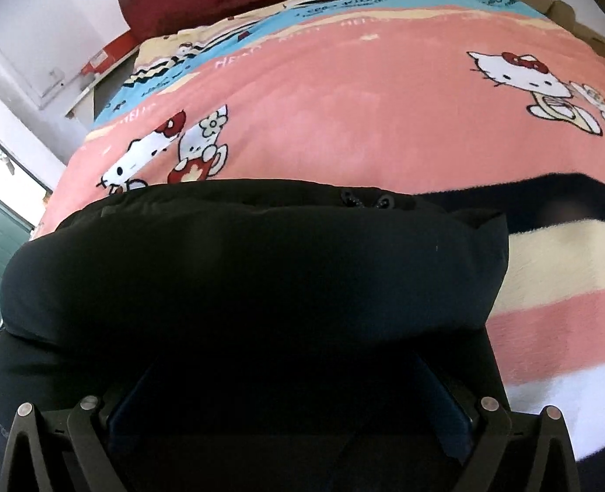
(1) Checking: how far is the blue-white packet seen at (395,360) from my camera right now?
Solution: Can't see any blue-white packet
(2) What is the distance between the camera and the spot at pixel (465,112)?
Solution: 182 millimetres
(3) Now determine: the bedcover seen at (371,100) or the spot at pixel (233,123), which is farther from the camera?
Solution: The spot at pixel (233,123)
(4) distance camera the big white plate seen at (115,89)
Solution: Not visible
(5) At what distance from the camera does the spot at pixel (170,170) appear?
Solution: 286 millimetres
